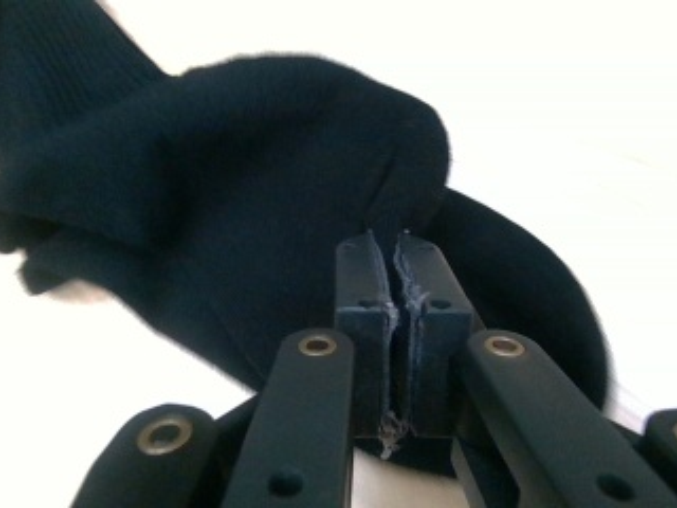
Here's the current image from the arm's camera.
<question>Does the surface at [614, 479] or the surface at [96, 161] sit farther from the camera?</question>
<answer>The surface at [96, 161].</answer>
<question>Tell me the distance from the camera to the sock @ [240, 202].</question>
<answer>Around 159 mm.</answer>
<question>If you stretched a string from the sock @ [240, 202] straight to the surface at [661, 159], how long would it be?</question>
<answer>Around 139 mm.</answer>
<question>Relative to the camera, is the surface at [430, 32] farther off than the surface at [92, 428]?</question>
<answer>Yes.</answer>
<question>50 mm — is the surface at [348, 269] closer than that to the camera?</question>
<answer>No.</answer>
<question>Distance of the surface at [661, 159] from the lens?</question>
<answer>Around 148 mm.</answer>
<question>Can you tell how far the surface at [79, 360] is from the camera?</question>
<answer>Around 151 mm.</answer>
